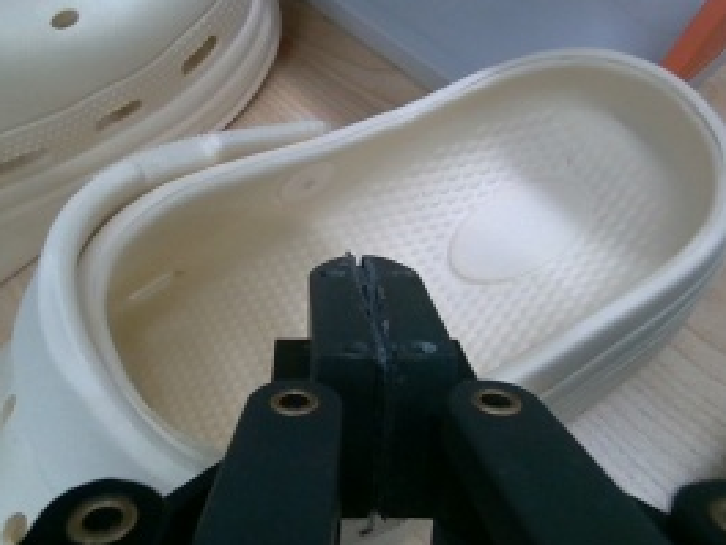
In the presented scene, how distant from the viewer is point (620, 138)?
16.9 cm

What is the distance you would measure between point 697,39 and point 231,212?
0.482ft

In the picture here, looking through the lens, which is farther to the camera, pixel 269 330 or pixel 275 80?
pixel 275 80

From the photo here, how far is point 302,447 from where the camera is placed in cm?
6.4

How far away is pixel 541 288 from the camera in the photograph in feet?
0.547

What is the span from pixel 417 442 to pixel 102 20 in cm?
17.2

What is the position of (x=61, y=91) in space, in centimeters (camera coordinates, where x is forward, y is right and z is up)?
(18.4, -9.7, 5.8)

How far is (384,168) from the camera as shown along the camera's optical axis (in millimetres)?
173

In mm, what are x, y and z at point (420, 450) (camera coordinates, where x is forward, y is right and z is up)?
(80, 7, -24)

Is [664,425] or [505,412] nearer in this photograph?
[505,412]

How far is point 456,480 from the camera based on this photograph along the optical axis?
0.074 metres

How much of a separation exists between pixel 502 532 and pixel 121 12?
19.1cm

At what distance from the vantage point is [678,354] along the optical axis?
181 millimetres

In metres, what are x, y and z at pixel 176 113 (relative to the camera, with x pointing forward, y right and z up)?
(0.217, -0.070, 0.059)

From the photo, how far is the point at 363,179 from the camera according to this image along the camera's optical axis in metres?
0.172

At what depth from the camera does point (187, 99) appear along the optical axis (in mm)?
216

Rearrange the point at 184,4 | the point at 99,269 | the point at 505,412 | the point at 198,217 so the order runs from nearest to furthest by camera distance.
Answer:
the point at 505,412 → the point at 99,269 → the point at 198,217 → the point at 184,4

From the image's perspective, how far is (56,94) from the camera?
7.21 inches

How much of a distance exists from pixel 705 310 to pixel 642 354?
0.033 meters

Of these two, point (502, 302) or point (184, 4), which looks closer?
point (502, 302)

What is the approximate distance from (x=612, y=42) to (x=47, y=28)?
0.189 metres

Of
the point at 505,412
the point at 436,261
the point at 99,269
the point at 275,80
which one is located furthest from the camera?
the point at 275,80
